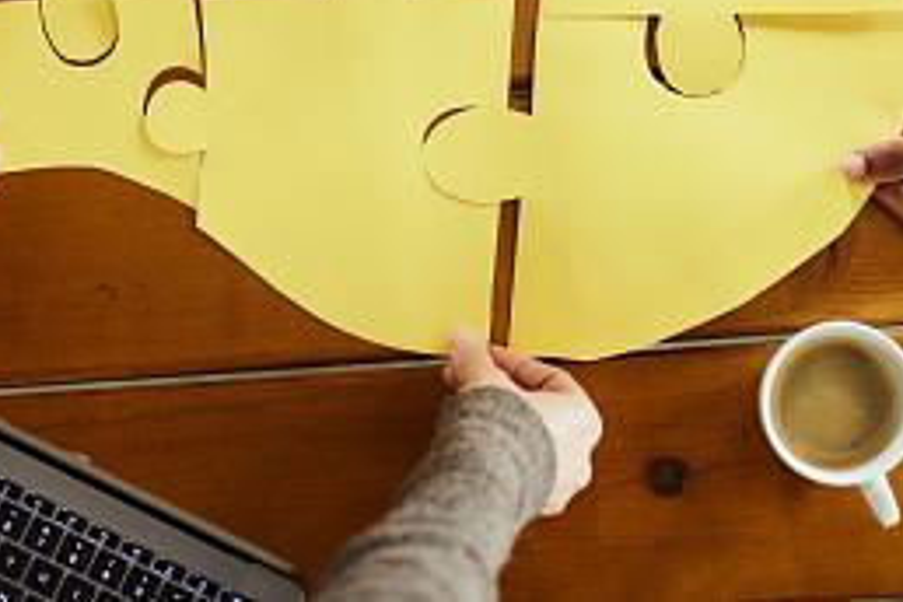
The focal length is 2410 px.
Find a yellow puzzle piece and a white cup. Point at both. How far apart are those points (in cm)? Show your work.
Yellow puzzle piece: at (673, 169), depth ≈ 124.6 cm
White cup: at (897, 425), depth ≈ 119.5 cm
Offset across the image ≈ 16.2 cm
Depth offset = 124.6 - 119.5 = 5.1 cm
Total distance = √(offset across the image² + depth offset²) = √(16.2² + 5.1²) = 17.0 cm
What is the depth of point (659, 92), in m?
1.252
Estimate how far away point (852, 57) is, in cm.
125.8
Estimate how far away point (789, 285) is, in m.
1.240
